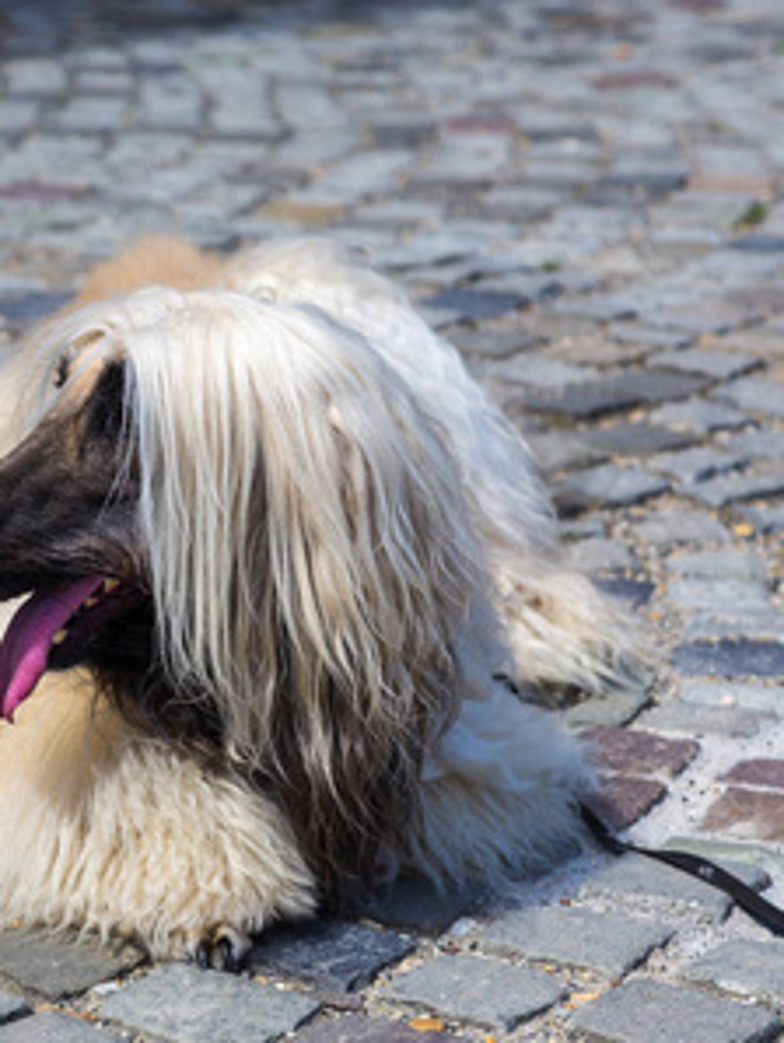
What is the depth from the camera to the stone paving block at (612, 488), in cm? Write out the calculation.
Edges: (554, 493), (669, 482)
True span across the view ≈ 30.6 cm
Span in the image = √((669 − 554)² + (493 − 482)²) = 116 px
Focal length ≈ 2190 px
Depth = focal length × true span / span in the image = 2190 × 30.6 / 116 = 577.7 cm
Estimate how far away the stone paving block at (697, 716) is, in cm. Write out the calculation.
Edges: (642, 714), (767, 725)
True span across the view ≈ 25.4 cm
Span in the image = √((767 − 642)² + (725 − 714)²) = 125 px
Depth = focal length × true span / span in the image = 2190 × 25.4 / 125 = 445.0 cm
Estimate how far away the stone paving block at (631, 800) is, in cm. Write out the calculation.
Edges: (608, 828), (656, 780)
True span across the view ≈ 12.5 cm
Span in the image = √((656 − 608)² + (828 − 780)²) = 68 px
Depth = focal length × true span / span in the image = 2190 × 12.5 / 68 = 402.6 cm
